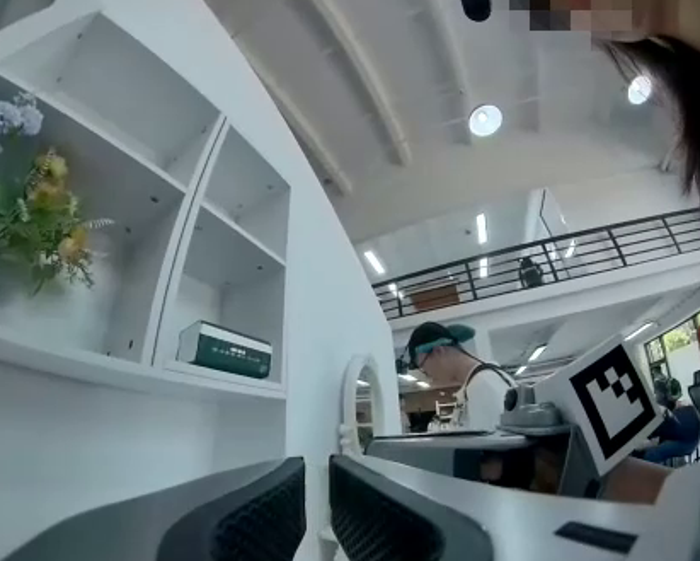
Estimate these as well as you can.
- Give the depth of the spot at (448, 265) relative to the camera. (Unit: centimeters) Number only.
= 468.3
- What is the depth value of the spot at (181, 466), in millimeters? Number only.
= 395
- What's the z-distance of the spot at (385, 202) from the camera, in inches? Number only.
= 233.2
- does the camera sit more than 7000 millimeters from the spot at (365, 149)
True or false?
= false
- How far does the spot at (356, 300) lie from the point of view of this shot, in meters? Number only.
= 1.785
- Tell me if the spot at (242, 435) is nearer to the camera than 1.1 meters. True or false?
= true
